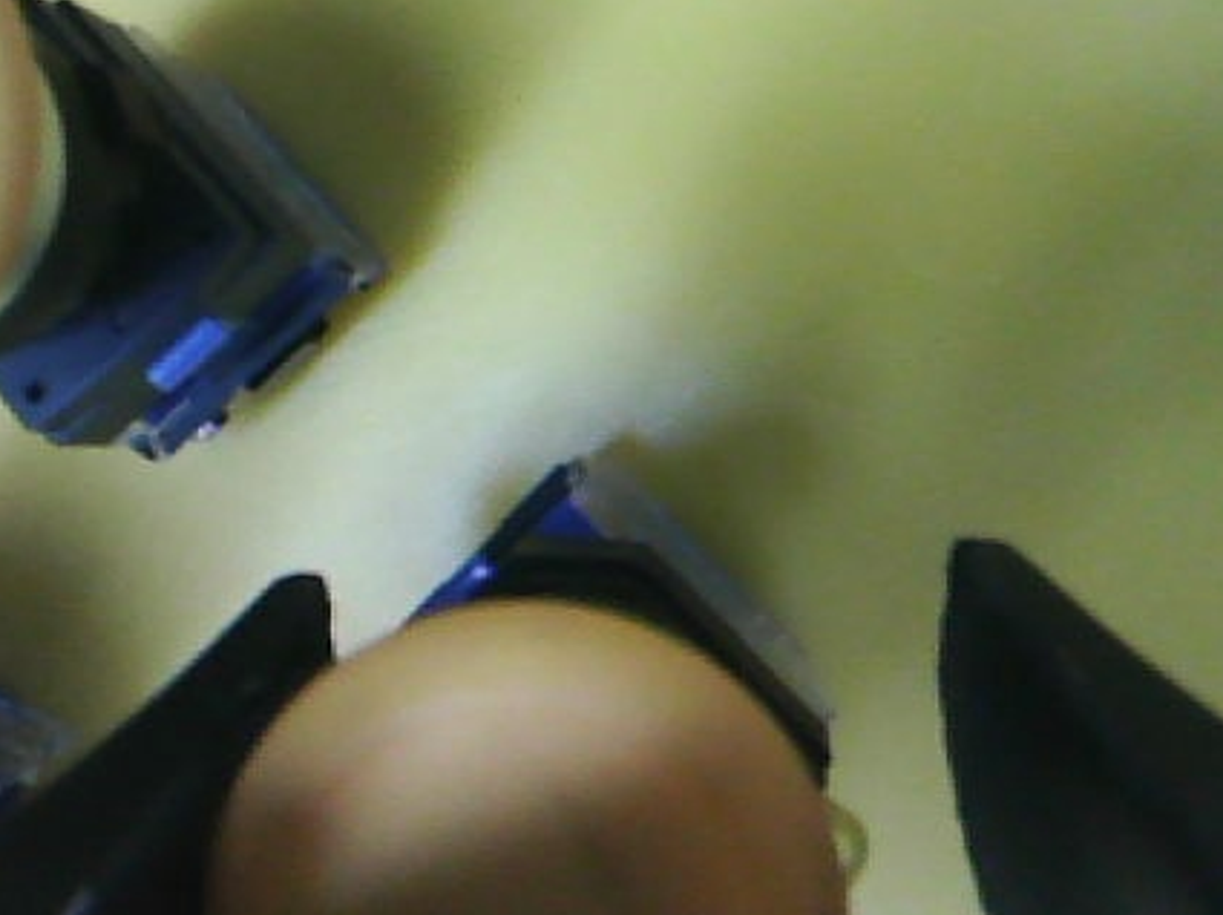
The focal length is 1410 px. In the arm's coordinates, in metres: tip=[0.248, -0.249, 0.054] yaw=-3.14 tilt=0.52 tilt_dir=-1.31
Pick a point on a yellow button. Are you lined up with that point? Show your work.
Yellow button: at (536, 807)
Spot straight below the gripper: (663, 672)
Error right in the picture ~ -0.001 m
Error up in the picture ~ -0.002 m
Picture right, in the arm's axes = (cos(yaw), sin(yaw)) = (cos(-3.14), sin(-3.14)) = (-1.000, -0.002)
Picture up, in the arm's axes = (-sin(yaw), cos(yaw)) = (0.002, -1.000)
Move = error right * picture right + error up * picture up = -0.001 * (-1.000, -0.002) + (-0.002) * (0.002, -1.000) = (0.001, 0.002) m
Target = tip + move = (0.248, -0.249) + (0.001, 0.002) = (0.249, -0.247) m
Distance to move = sqrt(0.001**2 + 0.002**2) = 0.002 m
Lined up (within 0.02 m)? 0.002 < 0.02, so yes
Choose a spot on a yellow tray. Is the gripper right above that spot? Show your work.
Yellow tray: at (1097, 58)
Spot straight below the gripper: (663, 672)
Error right in the picture ~ 0.044 m
Error up in the picture ~ 0.061 m
Picture right, in the arm's axes = (cos(yaw), sin(yaw)) = (cos(-3.14), sin(-3.14)) = (-1.000, -0.002)
Picture up, in the arm's axes = (-sin(yaw), cos(yaw)) = (0.002, -1.000)
Move = error right * picture right + error up * picture up = 0.044 * (-1.000, -0.002) + 0.061 * (0.002, -1.000) = (-0.044, -0.061) m
Target = tip + move = (0.248, -0.249) + (-0.044, -0.061) = (0.204, -0.310) m
Distance to move = sqrt((-0.044)**2 + (-0.061)**2) = 0.075 m
Lined up (within 0.02 m)? 0.075 >= 0.02, so no
